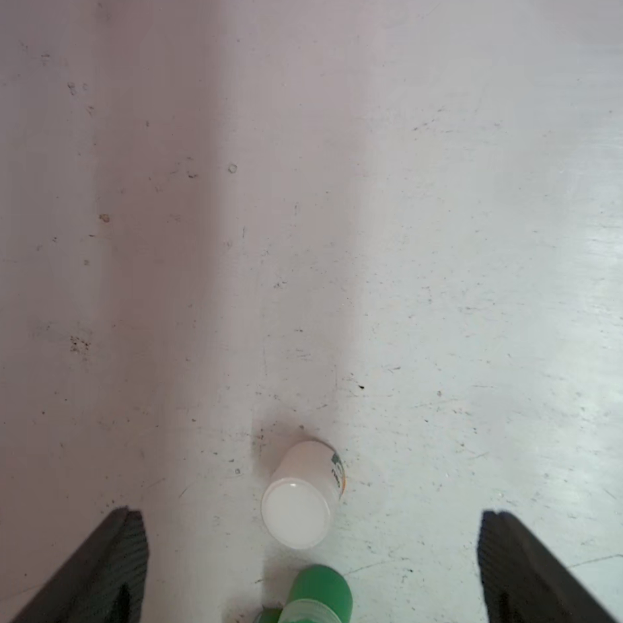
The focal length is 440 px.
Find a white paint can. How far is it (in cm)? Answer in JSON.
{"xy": [307, 481], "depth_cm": 19.1}
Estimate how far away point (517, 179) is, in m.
0.185
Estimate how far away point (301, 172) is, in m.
0.205
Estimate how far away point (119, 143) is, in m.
0.223
